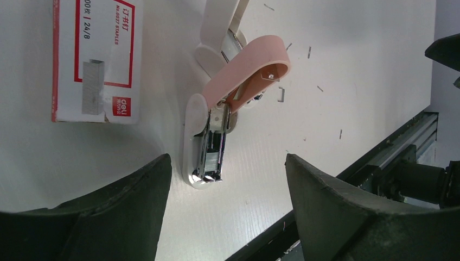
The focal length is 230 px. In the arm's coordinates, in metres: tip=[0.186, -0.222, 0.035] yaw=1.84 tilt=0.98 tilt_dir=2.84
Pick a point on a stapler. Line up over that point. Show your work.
Stapler: pixel (243, 66)
Going straight down, the gripper lands at: (218, 156)
Offset right in the picture ≈ -0.011 m, after correcting for the viewing angle (in raw pixels, the point is right of the landing spot)
Offset up in the picture ≈ 0.054 m
Picture right, in the arm's axes = (cos(yaw), sin(yaw)) = (cos(1.84), sin(1.84)) = (-0.266, 0.964)
Picture up, in the arm's axes = (-sin(yaw), cos(yaw)) = (-0.964, -0.266)
Move = offset right · picture right + offset up · picture up = -0.011 · (-0.266, 0.964) + 0.054 · (-0.964, -0.266) = (-0.049, -0.025) m
New position = tip + move = (0.186, -0.222) + (-0.049, -0.025) = (0.137, -0.247) m
Length of the move = √((-0.049)² + (-0.025)²) = 0.055 m
Lined up before moving (within 0.02 m)? 0.055 ≥ 0.02, so no
